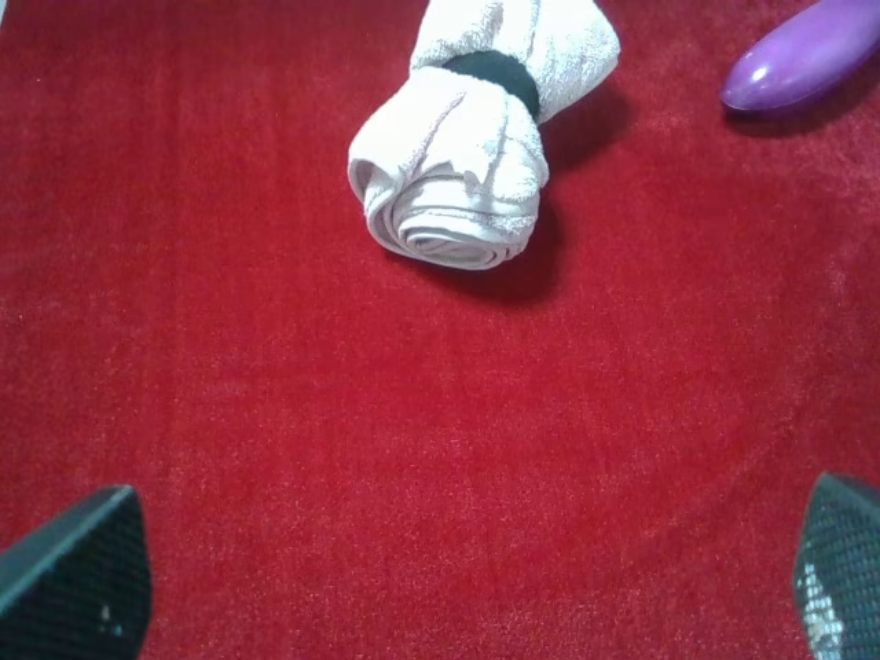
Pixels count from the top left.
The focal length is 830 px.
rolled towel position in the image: (459,153)
